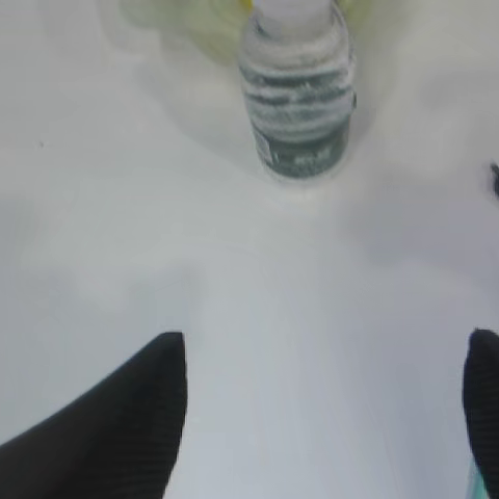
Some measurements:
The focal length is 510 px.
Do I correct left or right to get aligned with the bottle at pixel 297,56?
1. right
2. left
2
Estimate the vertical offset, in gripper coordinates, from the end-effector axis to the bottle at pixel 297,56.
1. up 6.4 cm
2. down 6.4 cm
1
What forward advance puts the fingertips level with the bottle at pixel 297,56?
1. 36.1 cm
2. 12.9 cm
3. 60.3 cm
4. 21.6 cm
2
